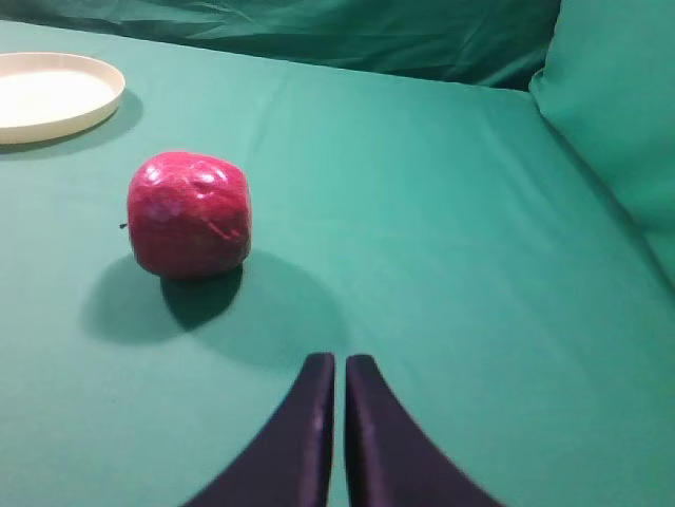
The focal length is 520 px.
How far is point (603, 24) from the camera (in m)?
0.507
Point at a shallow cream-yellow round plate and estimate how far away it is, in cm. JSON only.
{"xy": [52, 96], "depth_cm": 52.8}
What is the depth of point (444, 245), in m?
0.398
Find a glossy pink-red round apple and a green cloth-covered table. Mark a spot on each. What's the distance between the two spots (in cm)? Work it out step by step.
Glossy pink-red round apple: at (188, 216), depth ≈ 29.1 cm
Green cloth-covered table: at (443, 243), depth ≈ 40.1 cm
Offset across the image ≈ 16.5 cm
Depth offset = 40.1 - 29.1 = 11.0 cm
Distance = √(offset across the image² + depth offset²) = √(16.5² + 11.0²) = 19.8 cm
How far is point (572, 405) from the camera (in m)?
0.294
